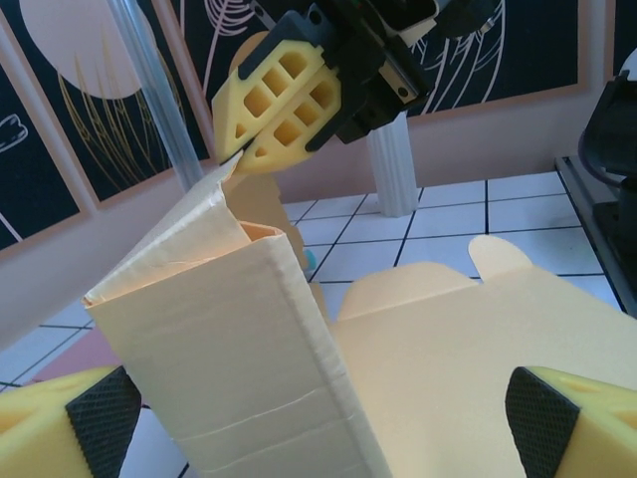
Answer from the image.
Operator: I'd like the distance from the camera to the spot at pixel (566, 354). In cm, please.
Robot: 27 cm
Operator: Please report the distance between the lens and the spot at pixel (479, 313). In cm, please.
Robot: 34 cm
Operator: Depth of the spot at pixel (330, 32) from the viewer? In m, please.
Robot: 0.18 m
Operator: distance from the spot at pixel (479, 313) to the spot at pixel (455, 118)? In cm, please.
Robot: 43 cm
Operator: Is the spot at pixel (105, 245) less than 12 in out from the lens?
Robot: no
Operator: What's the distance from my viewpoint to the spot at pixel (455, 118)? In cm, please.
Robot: 66 cm
